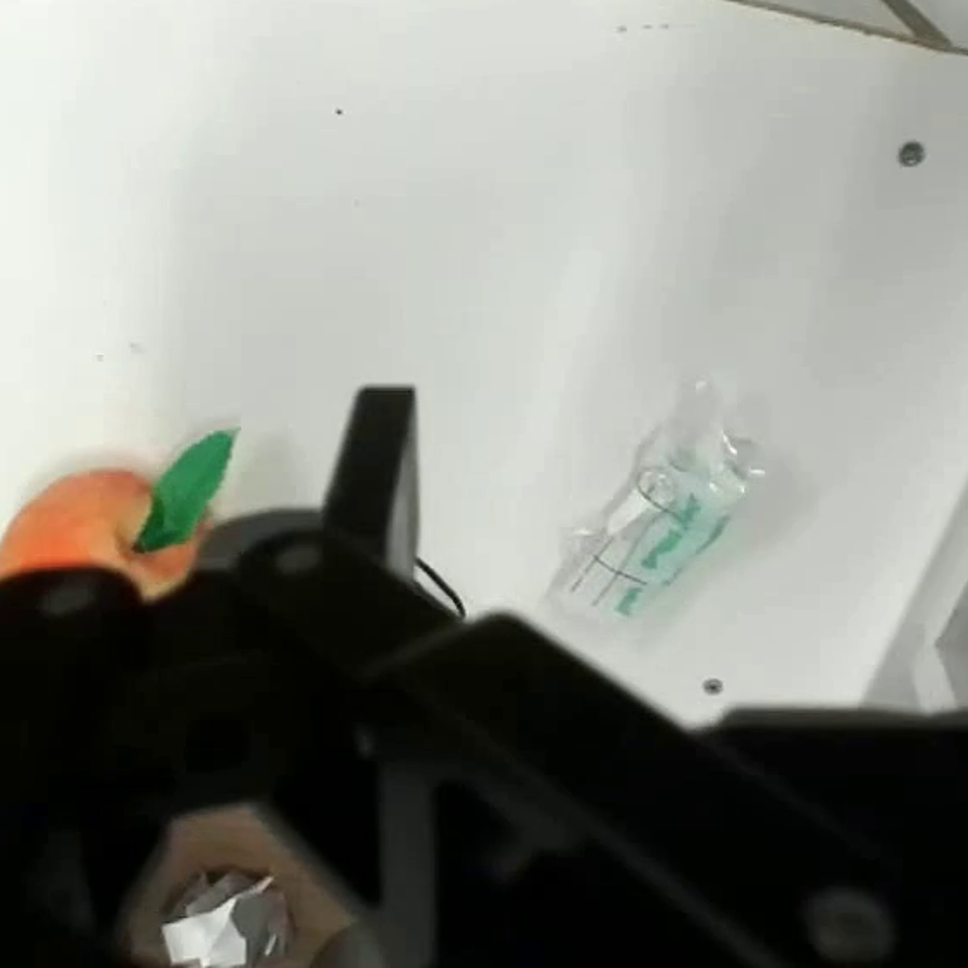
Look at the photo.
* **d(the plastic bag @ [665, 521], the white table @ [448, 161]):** 5.9 in.
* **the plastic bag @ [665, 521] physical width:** 1.5 in.
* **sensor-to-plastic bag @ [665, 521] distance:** 17.6 in.
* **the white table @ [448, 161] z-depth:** 15.5 in.
